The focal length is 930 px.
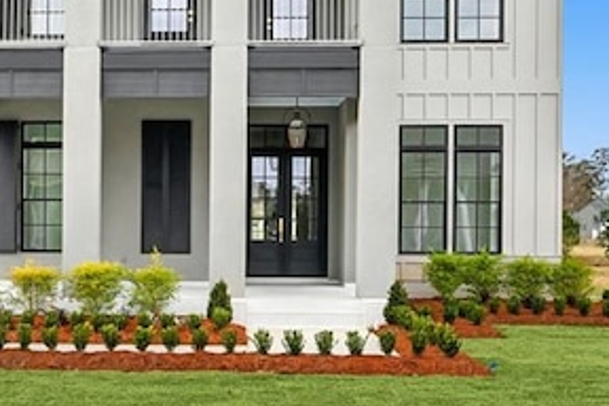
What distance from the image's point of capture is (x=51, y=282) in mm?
13354

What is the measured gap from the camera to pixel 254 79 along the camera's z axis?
1470cm

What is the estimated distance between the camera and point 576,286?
1671 cm

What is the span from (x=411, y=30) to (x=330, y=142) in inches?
105

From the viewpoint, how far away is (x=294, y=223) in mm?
17382

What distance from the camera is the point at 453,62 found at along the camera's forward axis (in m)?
17.8

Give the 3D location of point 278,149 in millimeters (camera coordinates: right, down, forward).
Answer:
(-497, -1001, 17237)

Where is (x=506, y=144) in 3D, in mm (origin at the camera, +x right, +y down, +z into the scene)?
(3699, -1114, 17990)

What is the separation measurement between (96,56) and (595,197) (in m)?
48.9

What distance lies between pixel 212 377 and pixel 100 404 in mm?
1714

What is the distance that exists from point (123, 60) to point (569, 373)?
783cm

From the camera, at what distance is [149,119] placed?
54.4 ft

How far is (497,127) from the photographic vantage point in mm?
17973

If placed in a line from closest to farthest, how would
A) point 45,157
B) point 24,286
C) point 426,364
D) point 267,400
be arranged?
1. point 267,400
2. point 426,364
3. point 24,286
4. point 45,157

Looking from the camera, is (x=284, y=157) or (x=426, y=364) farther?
(x=284, y=157)

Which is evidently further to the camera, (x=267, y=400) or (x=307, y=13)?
(x=307, y=13)

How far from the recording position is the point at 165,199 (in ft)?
54.5

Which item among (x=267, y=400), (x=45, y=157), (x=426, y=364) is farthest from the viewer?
(x=45, y=157)

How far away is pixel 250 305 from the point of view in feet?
47.8

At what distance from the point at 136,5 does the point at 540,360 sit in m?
9.05

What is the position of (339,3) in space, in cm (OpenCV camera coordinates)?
(62, -360, 1674)

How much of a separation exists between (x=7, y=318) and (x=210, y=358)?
138 inches
